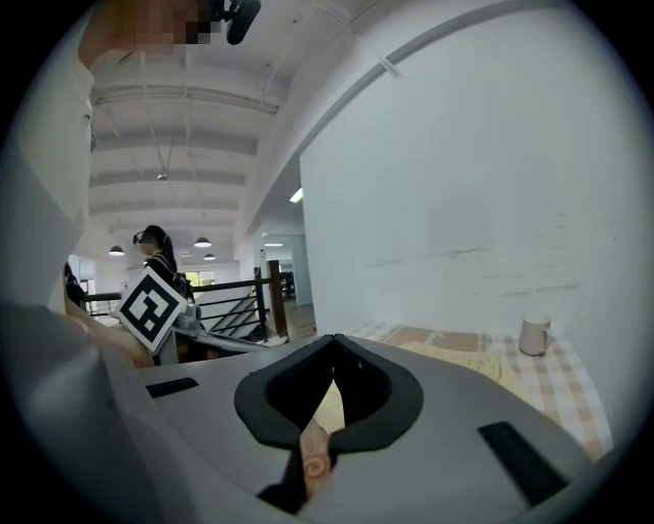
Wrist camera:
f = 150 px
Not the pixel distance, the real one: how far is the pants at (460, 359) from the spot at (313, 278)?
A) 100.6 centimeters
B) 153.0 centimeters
A
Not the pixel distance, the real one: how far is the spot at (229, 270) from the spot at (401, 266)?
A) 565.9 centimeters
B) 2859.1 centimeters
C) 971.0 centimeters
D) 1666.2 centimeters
A
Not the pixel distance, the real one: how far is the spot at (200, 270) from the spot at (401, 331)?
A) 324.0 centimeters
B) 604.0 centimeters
B
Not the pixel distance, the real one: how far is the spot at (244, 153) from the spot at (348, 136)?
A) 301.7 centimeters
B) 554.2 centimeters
A
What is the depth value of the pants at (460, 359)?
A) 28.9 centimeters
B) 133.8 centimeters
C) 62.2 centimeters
A
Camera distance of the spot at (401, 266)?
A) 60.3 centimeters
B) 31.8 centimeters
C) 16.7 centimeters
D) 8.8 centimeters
A
